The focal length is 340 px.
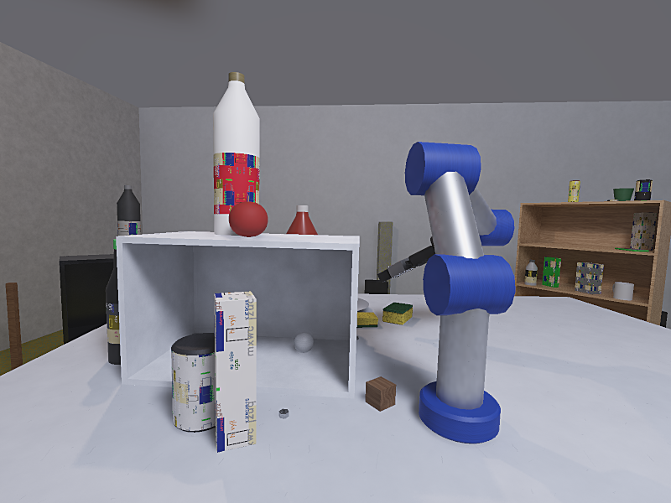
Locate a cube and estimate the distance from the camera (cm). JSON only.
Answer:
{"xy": [380, 393], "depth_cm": 49.4}

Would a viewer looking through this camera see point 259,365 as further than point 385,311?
No

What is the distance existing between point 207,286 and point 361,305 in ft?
1.561

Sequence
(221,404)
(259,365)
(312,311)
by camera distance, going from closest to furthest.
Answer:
(221,404) < (259,365) < (312,311)

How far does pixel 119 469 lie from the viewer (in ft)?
1.218

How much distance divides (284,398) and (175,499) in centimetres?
20.7

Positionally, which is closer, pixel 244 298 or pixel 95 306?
pixel 244 298

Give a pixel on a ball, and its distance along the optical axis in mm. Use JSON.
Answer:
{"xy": [304, 342], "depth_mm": 664}

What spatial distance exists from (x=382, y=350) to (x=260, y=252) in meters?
0.342

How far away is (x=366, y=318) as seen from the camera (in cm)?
87.9

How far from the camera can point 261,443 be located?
42.1cm

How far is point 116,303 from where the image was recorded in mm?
618

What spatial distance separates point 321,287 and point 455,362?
0.364 meters

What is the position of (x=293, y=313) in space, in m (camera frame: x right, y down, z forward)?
(-0.095, 0.138, 0.760)

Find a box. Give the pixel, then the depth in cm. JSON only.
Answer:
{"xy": [235, 369], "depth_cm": 39.9}

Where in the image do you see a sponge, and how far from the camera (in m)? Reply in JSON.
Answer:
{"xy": [397, 313], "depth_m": 0.910}

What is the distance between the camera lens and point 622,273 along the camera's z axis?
6.514 ft

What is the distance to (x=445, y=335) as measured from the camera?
453mm

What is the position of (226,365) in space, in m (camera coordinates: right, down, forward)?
(-0.128, 0.134, 0.395)

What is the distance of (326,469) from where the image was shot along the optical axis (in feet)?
1.247

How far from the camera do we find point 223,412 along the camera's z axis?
0.399 meters
